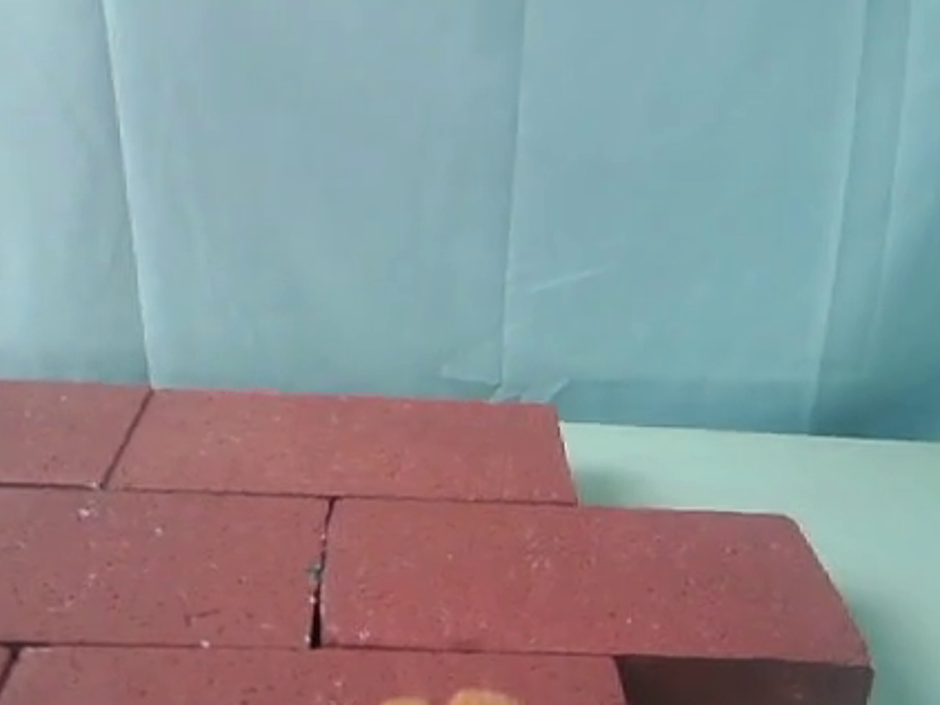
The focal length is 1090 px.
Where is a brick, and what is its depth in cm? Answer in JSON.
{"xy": [721, 617], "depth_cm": 48.0}
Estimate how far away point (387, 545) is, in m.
0.514
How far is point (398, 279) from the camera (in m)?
0.731
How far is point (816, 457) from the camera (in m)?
0.715
